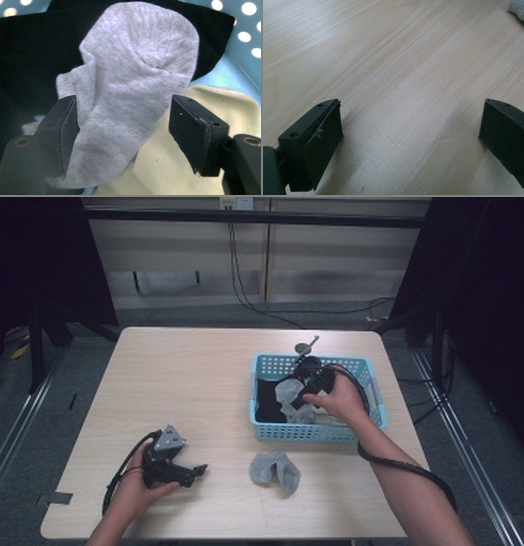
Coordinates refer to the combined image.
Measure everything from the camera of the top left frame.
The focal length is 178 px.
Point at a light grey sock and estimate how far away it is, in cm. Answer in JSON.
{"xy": [131, 85], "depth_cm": 12.0}
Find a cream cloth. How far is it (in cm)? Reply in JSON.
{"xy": [164, 162], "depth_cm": 13.7}
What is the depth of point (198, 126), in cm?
7.2
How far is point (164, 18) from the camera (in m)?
0.119
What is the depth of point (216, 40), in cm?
12.9
